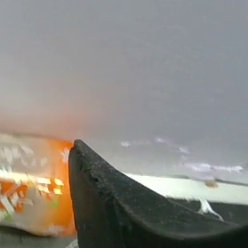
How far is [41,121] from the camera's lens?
0.26m

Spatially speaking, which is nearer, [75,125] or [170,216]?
[170,216]

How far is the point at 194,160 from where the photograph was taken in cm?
35.0

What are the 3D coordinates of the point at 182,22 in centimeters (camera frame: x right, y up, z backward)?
(2.7, 4.9, -19.7)

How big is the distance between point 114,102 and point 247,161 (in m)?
0.16

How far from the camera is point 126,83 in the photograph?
0.778 feet

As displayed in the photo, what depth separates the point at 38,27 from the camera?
18.3 cm

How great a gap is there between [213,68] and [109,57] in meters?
0.06

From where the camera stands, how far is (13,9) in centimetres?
16.9

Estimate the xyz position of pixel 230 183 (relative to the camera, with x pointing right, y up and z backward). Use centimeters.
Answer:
(9.3, -5.3, -38.9)

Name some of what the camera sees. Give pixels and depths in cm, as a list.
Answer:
- orange bottle (18,182): 22.4 cm

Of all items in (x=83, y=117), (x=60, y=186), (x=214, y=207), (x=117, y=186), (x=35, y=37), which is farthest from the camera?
(x=214, y=207)

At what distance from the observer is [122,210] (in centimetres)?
8.5

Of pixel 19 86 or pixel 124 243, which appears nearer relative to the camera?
pixel 124 243

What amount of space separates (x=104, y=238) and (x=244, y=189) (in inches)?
12.75

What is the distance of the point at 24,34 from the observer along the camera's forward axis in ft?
0.61

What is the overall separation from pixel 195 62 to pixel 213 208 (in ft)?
0.58

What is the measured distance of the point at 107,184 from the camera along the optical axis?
4.00 inches
